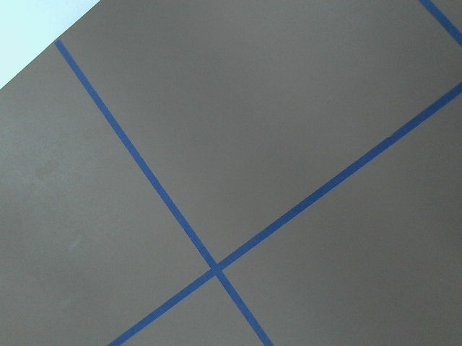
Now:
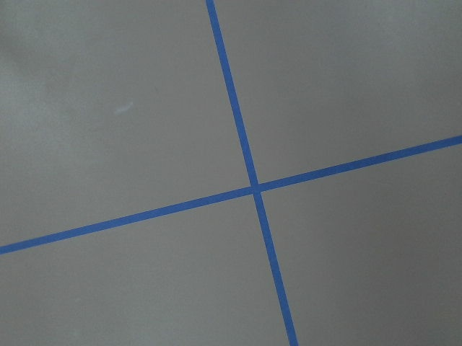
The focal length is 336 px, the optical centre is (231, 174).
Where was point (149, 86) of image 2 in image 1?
[87, 213]
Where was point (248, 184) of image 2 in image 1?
[208, 268]
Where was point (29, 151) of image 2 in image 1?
[13, 312]
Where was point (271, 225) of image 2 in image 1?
[244, 299]
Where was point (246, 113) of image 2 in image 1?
[180, 203]
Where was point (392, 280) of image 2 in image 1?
[379, 307]
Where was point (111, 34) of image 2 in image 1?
[40, 182]
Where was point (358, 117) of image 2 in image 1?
[280, 164]
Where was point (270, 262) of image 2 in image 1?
[257, 333]
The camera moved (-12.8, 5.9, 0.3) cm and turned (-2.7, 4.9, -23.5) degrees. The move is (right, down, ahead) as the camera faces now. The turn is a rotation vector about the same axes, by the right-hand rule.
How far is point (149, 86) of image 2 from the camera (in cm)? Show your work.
Same point in image 1: (87, 213)
Lens distortion: small
With the camera's turn undone = (87, 213) rotated by (2.7, -4.9, 23.5) degrees = (52, 130)
Disparity in x = 52 - 149 = -97 px
Pixels from centre = 52 - 231 = -179 px
Depth = (focal length × move right - pixels from centre × move ahead) / disparity = (336 × (-12.8) - (-179) × 0.3) / (-97) = (-4300.8 - (-53.7)) / (-97) = -4247.1 / (-97) = 43.8 cm
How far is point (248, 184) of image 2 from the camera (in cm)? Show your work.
Same point in image 1: (208, 268)
Lens distortion: small
With the camera's turn undone = (208, 268) rotated by (2.7, -4.9, 23.5) degrees = (147, 230)
Disparity in x = 147 - 248 = -101 px
Pixels from centre = 147 - 231 = -84 px
Depth = (focal length × move right - pixels from centre × move ahead) / disparity = (336 × (-12.8) - (-84) × 0.3) / (-101) = (-4300.8 - (-25.2)) / (-101) = -4275.6 / (-101) = 42.3 cm
